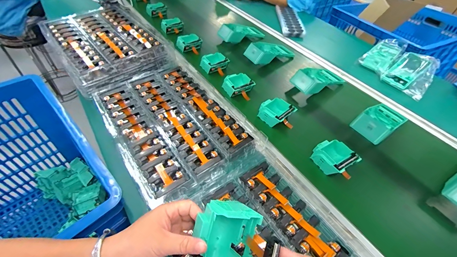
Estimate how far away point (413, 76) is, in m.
0.722
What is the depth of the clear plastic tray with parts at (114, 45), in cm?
67.0
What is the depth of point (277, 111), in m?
0.557
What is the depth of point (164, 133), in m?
0.512
